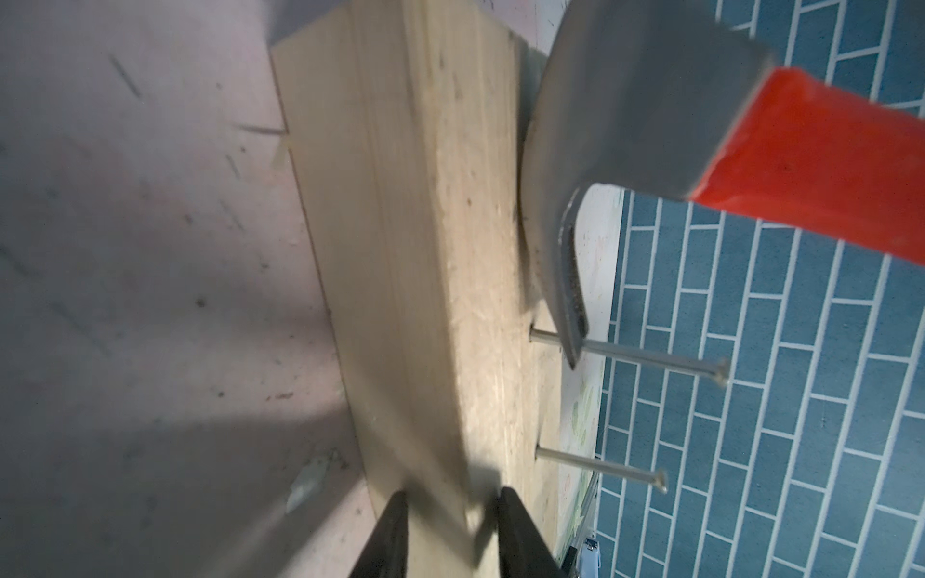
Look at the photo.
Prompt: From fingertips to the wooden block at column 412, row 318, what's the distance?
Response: 5.7 cm, roughly.

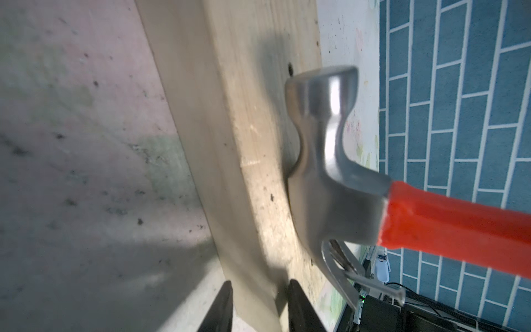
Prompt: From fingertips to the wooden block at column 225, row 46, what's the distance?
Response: 9.7 cm, roughly.

